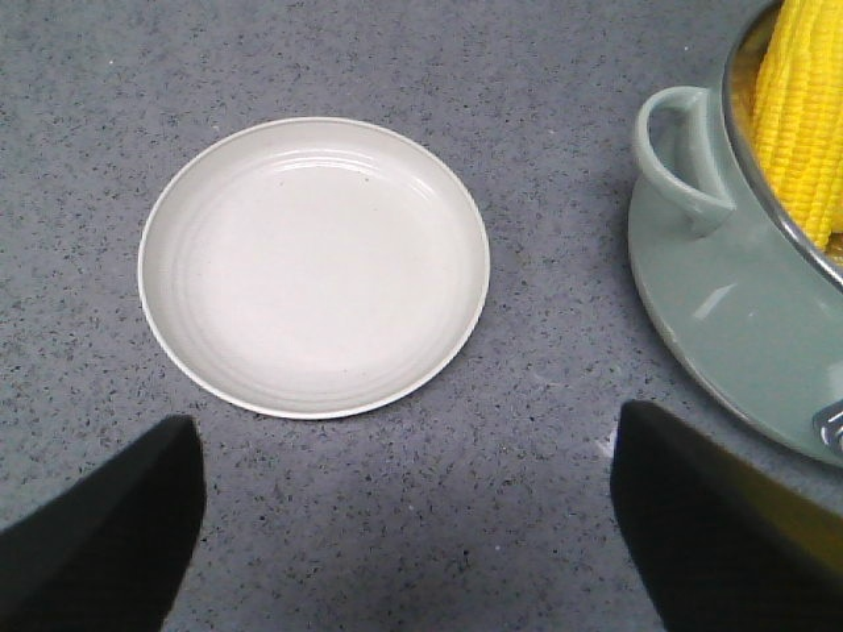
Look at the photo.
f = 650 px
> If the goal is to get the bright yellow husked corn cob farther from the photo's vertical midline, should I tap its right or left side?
left
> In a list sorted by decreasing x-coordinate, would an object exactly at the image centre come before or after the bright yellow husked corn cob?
after
